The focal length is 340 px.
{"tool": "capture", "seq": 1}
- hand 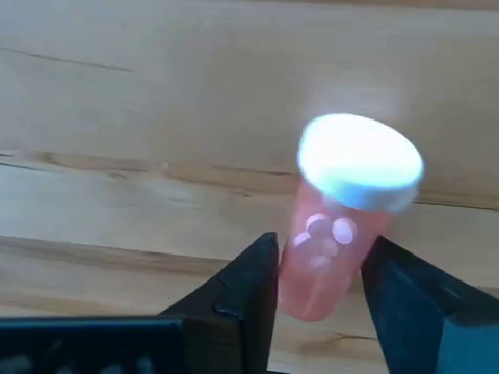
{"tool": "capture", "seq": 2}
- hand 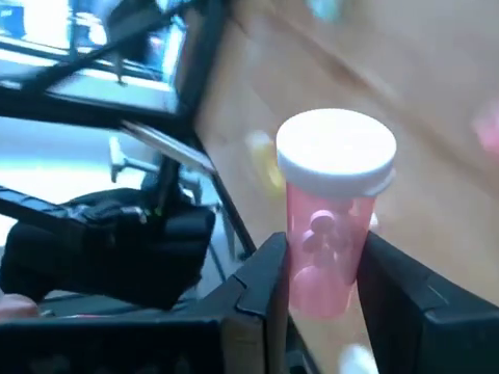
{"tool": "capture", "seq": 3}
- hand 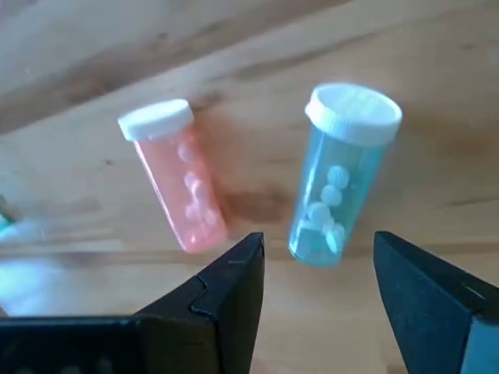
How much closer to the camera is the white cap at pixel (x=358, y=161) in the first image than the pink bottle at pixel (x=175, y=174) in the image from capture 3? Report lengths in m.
0.062 m
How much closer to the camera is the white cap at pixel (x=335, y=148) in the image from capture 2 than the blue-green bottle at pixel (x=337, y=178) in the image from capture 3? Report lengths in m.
0.030 m
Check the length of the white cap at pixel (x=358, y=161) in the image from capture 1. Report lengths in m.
0.031 m
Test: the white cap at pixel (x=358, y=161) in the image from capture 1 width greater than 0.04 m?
no
